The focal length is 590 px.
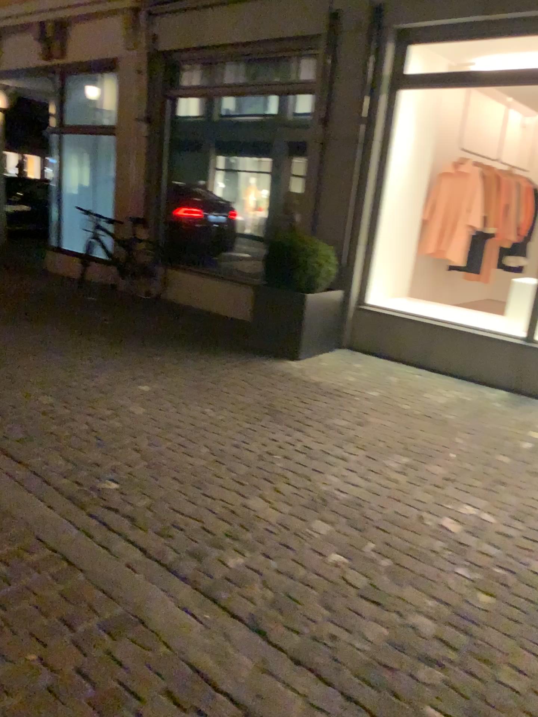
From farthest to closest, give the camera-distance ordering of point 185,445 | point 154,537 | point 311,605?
point 185,445 > point 154,537 > point 311,605

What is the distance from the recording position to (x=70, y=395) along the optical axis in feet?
12.7

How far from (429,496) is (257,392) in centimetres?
162

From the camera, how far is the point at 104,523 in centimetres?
250

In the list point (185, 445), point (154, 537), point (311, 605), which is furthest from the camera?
point (185, 445)

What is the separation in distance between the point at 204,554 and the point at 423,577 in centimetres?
86

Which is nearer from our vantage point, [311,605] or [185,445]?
[311,605]

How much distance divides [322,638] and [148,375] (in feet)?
9.04

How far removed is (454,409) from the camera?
4230 mm

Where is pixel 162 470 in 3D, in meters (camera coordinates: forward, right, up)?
(2.99, -0.53, -0.61)

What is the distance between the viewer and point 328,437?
140 inches

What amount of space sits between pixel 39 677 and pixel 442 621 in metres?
1.31

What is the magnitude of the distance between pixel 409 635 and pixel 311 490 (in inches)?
39.3

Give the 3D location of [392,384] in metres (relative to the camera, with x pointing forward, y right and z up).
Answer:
(4.70, 0.99, -0.26)

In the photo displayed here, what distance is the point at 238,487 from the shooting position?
9.46 feet

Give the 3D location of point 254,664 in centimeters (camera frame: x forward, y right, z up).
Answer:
(182, -4, -96)

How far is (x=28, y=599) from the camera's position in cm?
198

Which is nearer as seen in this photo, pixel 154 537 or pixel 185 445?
pixel 154 537

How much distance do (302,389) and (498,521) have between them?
1.88 meters

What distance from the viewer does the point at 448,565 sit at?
7.80 ft

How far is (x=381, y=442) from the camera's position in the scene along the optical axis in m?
3.53

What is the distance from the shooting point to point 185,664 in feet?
5.86
